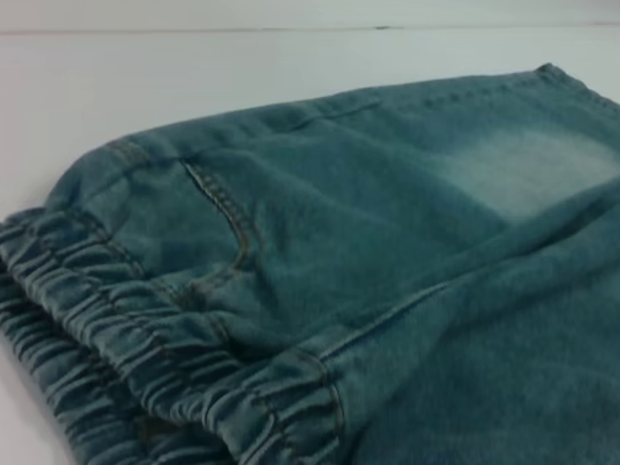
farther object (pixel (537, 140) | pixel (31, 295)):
pixel (537, 140)
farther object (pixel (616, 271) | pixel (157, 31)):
pixel (157, 31)
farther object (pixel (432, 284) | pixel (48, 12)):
pixel (48, 12)
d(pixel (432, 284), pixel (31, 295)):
16.2 centimeters
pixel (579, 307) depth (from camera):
36.2 centimeters
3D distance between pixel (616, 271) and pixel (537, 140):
15.7 centimeters
